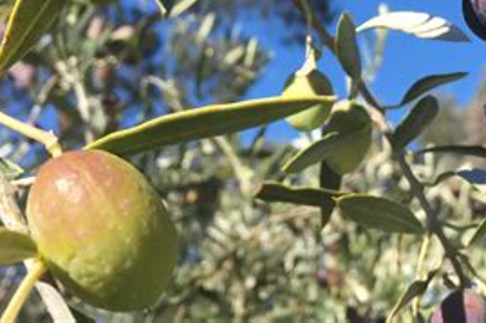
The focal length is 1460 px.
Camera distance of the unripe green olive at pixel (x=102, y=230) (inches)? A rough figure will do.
7 in
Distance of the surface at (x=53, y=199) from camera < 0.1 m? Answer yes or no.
no
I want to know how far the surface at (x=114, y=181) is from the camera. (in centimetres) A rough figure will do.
19 cm
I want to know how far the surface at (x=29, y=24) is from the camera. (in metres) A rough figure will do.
0.22 m
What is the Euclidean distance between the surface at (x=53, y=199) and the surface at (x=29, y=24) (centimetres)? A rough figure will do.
4 cm
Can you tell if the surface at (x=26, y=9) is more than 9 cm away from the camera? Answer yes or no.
yes
